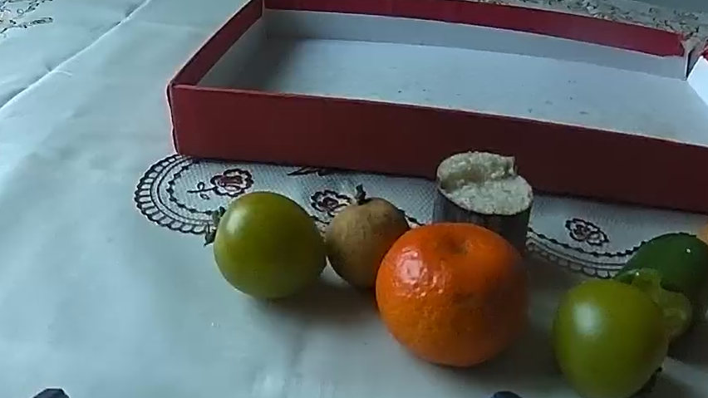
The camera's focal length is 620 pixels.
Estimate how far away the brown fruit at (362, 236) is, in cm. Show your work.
Physical size ≈ 2.9 cm
Opposite edges: (339, 275), (384, 200)
Apparent size = √((384 − 339)² + (275 − 200)²) = 87 px
Distance = focal length × physical size ÷ apparent size = 620 × 2.9 ÷ 87 = 20.7 cm
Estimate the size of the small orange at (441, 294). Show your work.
Physical size ≈ 4.3 cm
Opposite edges: (376, 294), (526, 294)
Apparent size = 526 − 376 = 150 px
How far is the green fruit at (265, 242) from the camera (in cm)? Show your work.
Physical size ≈ 3.4 cm
Opposite edges: (242, 196), (291, 294)
Apparent size = √((291 − 242)² + (294 − 196)²) = 110 px
Distance = focal length × physical size ÷ apparent size = 620 × 3.4 ÷ 110 = 19.2 cm
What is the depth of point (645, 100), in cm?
33.5
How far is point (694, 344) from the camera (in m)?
0.177
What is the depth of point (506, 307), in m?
0.163
